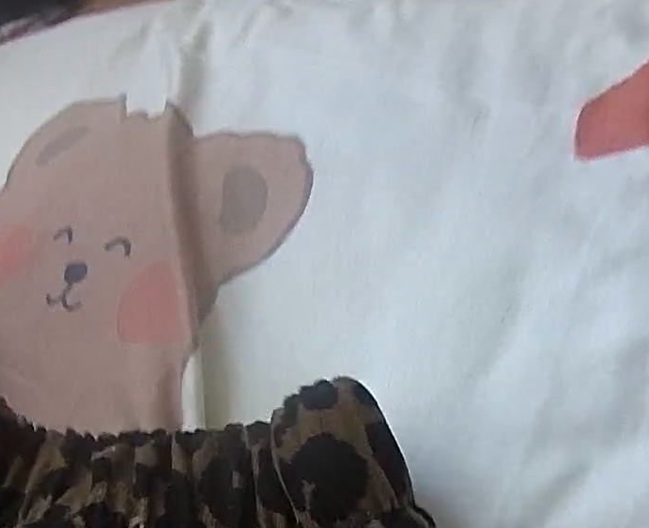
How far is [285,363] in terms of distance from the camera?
8.53 inches

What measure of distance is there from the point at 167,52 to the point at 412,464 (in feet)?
0.921

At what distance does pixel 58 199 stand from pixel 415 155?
17.2 centimetres

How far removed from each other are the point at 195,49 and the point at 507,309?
0.243m

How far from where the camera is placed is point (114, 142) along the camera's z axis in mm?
332

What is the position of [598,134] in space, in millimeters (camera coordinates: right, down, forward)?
(93, -49, 232)

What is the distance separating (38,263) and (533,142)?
8.34 inches

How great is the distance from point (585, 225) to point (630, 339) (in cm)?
4.4

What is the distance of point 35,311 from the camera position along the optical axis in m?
0.278

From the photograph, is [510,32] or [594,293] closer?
[594,293]

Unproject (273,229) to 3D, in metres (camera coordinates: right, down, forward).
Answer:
(-0.019, -0.013, 0.257)

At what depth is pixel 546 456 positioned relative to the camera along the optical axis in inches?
6.67

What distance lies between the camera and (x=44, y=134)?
37.1cm

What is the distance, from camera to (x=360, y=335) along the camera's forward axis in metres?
0.212

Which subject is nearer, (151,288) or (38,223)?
(151,288)

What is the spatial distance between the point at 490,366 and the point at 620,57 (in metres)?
0.148

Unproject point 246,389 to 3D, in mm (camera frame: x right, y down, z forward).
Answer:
(-25, 38, 217)

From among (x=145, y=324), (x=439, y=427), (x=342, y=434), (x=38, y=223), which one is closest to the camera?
(x=342, y=434)

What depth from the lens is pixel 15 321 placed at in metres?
0.280

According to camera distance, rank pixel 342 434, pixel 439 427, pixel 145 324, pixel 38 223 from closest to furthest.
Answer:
pixel 342 434 < pixel 439 427 < pixel 145 324 < pixel 38 223

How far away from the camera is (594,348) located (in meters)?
0.181

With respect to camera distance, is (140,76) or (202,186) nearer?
(202,186)

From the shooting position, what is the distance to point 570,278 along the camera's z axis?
19.7cm
